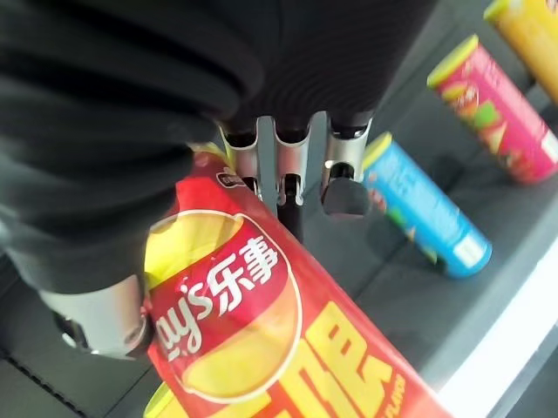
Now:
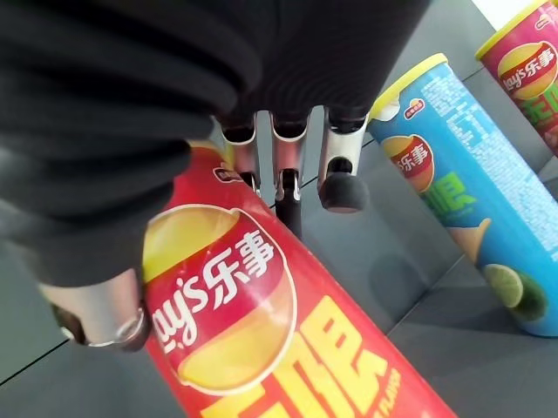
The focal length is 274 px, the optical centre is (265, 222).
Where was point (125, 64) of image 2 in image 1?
on the gripper
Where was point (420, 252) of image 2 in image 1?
hidden
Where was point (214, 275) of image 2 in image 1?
moved
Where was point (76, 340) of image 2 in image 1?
on the gripper
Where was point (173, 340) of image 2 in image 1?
moved
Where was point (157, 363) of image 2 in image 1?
on the gripper
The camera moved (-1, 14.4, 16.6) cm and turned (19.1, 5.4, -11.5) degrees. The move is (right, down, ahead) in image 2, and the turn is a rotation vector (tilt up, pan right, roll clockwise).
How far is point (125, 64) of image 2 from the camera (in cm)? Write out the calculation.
Match in image 1: it moves with the camera, so can't triangulate
Estimated depth ≈ 4.4 cm
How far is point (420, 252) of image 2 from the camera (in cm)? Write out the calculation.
Match in image 1: hidden, so can't triangulate
Estimated depth ≈ 36.8 cm
